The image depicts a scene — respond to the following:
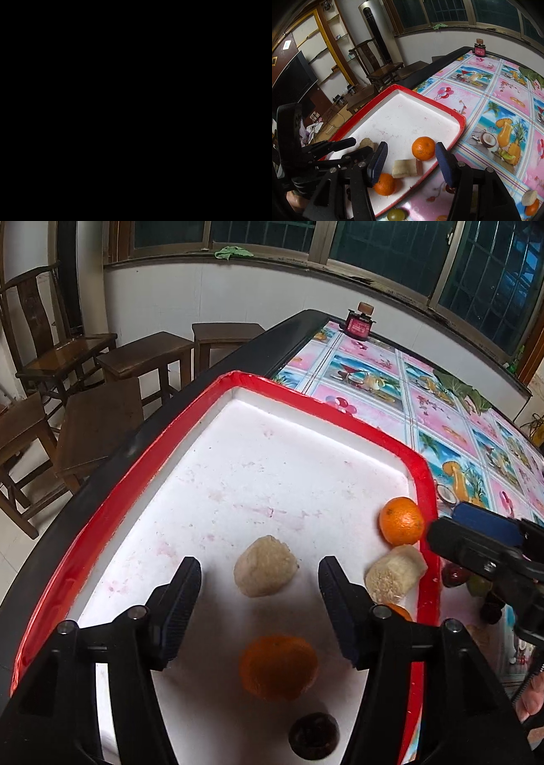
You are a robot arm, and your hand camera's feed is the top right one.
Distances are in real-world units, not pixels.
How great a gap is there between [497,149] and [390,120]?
22.6 cm

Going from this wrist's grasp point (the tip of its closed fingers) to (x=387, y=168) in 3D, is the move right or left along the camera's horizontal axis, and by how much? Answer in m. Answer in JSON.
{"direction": "left", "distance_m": 0.042}

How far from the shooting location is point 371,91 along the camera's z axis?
1024 mm

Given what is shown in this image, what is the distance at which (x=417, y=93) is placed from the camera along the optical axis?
22.1 cm

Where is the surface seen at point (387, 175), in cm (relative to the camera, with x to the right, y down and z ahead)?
(-3.4, 8.5, 13.2)

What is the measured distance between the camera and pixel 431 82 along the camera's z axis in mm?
301

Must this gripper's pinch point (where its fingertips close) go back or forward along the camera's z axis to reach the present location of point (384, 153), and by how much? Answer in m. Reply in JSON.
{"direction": "back", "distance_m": 0.030}

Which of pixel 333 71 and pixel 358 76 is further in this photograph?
pixel 358 76

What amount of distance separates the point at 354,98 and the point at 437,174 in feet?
3.94

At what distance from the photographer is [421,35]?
1.22 m

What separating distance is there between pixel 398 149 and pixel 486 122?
0.584 feet

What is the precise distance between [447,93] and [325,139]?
1.87m

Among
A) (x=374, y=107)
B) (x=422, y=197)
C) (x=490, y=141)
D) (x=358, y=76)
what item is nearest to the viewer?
(x=422, y=197)

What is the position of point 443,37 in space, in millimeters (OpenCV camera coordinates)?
(434, -1042, 1030)

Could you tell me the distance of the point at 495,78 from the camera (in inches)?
9.33

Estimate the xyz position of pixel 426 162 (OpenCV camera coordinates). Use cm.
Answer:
(2.4, 7.2, 15.4)

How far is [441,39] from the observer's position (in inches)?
42.67

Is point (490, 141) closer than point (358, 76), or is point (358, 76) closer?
point (490, 141)

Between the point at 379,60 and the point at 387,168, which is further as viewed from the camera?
the point at 379,60

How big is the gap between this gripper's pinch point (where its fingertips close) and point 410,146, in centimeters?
5.1

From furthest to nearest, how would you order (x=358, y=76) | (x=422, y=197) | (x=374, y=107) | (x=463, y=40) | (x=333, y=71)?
(x=358, y=76)
(x=333, y=71)
(x=463, y=40)
(x=374, y=107)
(x=422, y=197)

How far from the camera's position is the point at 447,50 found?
114.9cm

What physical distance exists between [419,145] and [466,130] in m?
0.10

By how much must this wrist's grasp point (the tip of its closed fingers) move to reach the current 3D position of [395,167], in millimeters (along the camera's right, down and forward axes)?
(-22, 34, 5)

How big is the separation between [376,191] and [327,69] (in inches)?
78.99

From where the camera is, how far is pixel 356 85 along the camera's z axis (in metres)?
1.62

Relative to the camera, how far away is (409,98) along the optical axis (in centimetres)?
26.0
